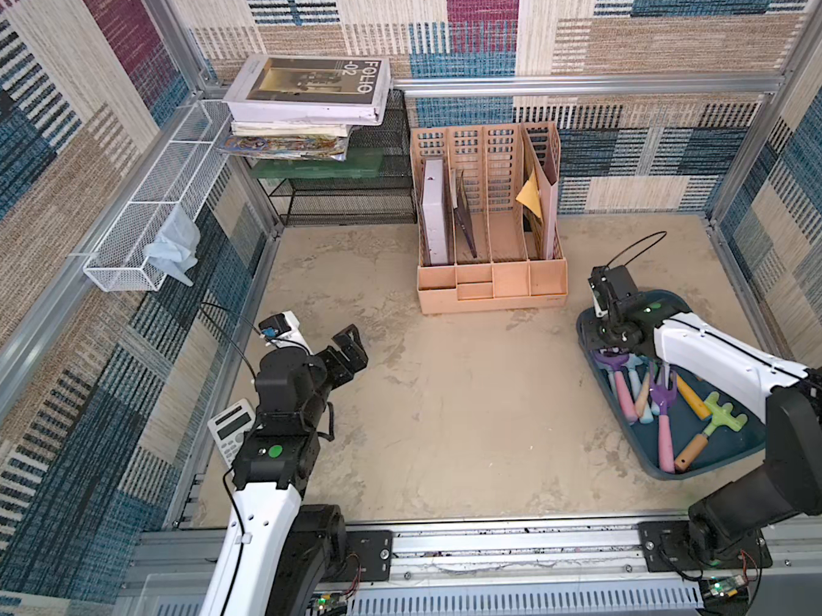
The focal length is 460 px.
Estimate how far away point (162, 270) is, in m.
0.683
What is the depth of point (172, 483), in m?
0.859
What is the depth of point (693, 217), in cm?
125.9
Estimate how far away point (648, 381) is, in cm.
89.5
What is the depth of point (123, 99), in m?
0.758
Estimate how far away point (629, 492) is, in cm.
81.3
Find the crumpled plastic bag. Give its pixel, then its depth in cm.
(175, 251), 67.3 cm
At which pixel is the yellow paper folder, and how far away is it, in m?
(528, 198), 0.912 m
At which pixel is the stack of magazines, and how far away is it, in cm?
(278, 141), 83.8 cm
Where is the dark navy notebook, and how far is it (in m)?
(459, 207), 1.012 m
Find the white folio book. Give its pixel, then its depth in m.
(267, 89), 0.849 m
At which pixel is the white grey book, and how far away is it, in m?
(434, 202), 0.970 m
